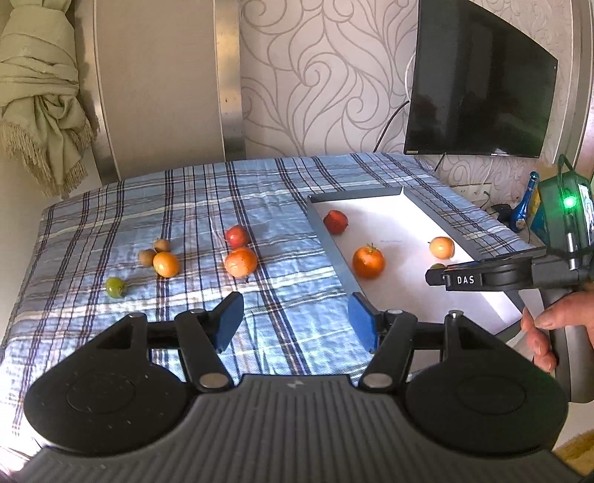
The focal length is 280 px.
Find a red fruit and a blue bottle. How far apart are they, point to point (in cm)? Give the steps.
Red fruit: pixel (337, 222), depth ~ 39.0 cm
Blue bottle: pixel (518, 217), depth ~ 100.5 cm
Difference in the image plane ~ 100.3 cm
Depth difference = 100.5 - 39.0 = 61.5 cm
Straight-line distance = sqrt(difference in the image plane**2 + depth difference**2) = sqrt(100.3**2 + 61.5**2) = 117.7 cm
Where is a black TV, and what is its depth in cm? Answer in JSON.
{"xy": [483, 84], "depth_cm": 66.1}
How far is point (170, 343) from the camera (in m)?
0.084
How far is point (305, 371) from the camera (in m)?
0.224
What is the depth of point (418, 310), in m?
0.277
